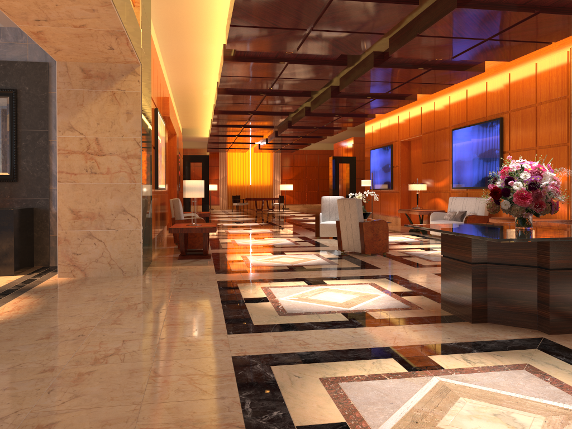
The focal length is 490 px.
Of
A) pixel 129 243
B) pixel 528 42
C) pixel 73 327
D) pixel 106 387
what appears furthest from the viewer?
pixel 528 42

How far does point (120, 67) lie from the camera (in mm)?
6373

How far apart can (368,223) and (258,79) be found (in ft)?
12.0

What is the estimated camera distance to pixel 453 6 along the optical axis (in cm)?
602

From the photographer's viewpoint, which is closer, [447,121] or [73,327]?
[73,327]

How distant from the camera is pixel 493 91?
1044 cm

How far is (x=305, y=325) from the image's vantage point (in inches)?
157

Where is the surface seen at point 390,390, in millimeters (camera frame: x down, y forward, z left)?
(1064, 2687, -568)

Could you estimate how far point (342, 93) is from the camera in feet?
38.1

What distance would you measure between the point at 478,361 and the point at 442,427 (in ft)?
3.31

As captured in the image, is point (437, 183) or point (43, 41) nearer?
point (43, 41)

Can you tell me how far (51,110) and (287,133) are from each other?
11983mm

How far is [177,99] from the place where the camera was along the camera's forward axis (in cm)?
1661

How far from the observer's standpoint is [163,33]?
969 cm

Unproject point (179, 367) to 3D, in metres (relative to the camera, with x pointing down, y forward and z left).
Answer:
(1.07, 3.05, 0.66)

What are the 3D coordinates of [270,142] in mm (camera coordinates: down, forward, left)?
(-2337, 22257, 716)

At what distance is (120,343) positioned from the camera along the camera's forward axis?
3536 mm

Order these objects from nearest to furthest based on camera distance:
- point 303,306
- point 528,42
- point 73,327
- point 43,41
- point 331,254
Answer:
point 73,327 < point 303,306 < point 43,41 < point 528,42 < point 331,254

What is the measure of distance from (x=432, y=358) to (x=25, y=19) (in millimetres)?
4648

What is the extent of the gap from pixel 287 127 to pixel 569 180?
1042 centimetres

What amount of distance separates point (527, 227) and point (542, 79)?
226 inches

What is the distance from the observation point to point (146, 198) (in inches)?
273
